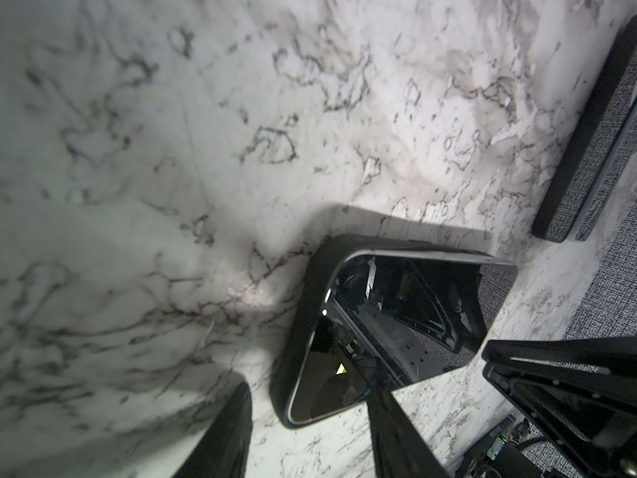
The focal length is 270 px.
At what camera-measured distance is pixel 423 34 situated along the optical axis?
9.1cm

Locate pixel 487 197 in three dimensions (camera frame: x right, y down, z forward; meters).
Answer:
(0.096, -0.022, 0.158)

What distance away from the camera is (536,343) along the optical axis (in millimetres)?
173

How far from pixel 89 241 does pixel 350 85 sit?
77 millimetres

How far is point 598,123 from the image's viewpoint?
7.83 inches

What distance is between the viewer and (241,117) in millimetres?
65

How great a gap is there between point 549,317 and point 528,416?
32.1cm

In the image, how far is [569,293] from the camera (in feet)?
1.452

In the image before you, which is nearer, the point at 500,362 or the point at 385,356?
the point at 385,356

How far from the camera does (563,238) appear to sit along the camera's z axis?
0.249 meters

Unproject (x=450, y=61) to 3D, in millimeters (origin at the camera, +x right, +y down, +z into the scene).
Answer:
(49, -62, 103)

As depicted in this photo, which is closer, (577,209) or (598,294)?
(577,209)

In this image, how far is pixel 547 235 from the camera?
22.1 cm

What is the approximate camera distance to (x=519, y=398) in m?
0.169

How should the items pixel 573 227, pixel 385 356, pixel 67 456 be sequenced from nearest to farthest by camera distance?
pixel 67 456, pixel 385 356, pixel 573 227

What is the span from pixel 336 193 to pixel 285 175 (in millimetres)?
20

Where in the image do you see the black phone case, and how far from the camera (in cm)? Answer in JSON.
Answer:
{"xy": [299, 331], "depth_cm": 9.3}

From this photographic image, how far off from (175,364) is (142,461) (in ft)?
0.105
